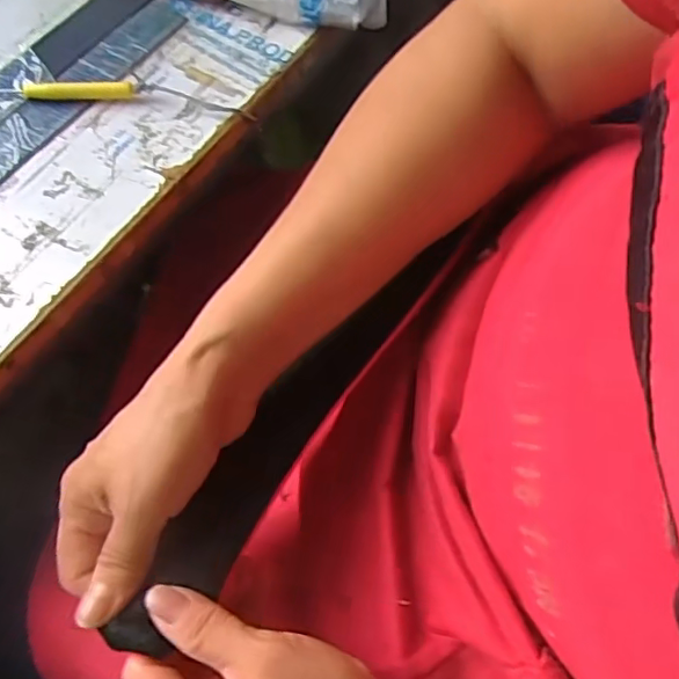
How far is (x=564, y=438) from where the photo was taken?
0.839ft

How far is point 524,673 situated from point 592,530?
0.274ft

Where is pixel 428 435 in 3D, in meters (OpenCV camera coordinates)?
(0.044, 0.047, 0.320)

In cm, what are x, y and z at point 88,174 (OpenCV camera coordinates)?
(-16.3, -10.8, 42.3)

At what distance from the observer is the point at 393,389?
34.5 centimetres

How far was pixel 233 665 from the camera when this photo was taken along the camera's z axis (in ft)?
0.860

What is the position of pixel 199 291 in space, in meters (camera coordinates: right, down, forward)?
(-0.188, -0.065, 0.874)

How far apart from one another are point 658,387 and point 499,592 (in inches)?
6.03

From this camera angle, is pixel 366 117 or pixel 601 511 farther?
pixel 366 117

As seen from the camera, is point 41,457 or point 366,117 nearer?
point 366,117

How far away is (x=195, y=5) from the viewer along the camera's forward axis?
49.1cm

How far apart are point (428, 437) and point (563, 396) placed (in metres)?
0.081

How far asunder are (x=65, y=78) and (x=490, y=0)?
314 millimetres

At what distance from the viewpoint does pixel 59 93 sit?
44.1 cm

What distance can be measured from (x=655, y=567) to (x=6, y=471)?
79.7 cm

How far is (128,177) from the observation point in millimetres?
424

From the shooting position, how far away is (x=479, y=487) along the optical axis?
29.6 centimetres

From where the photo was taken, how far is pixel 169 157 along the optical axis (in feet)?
1.415

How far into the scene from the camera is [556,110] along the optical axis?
0.310 meters

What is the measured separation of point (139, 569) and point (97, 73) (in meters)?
0.350

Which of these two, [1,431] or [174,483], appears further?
[1,431]

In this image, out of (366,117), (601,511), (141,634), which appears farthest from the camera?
(366,117)

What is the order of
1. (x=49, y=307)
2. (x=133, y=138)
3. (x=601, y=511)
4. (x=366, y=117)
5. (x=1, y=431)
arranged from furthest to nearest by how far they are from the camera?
(x=1, y=431), (x=133, y=138), (x=49, y=307), (x=366, y=117), (x=601, y=511)
